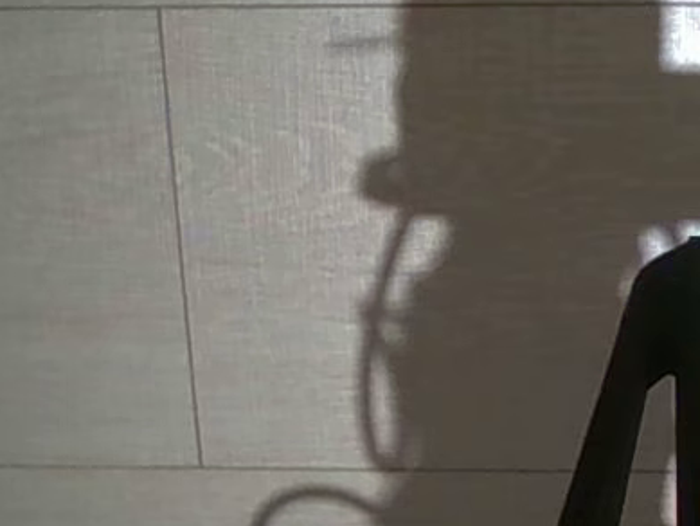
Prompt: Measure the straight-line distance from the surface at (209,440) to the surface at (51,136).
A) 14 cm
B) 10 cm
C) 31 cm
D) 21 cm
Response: A)

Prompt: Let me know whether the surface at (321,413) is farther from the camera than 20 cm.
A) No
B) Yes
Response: B)

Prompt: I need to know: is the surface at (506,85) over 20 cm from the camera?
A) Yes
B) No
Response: A)

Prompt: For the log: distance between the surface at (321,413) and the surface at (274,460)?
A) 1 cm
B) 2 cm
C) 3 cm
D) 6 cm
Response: C)

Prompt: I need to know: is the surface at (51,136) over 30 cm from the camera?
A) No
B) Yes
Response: B)

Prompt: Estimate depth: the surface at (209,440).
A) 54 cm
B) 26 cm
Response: A)

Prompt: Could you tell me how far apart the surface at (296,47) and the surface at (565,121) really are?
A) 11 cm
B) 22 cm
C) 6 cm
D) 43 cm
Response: A)

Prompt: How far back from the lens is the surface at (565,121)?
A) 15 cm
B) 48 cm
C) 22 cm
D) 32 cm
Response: B)

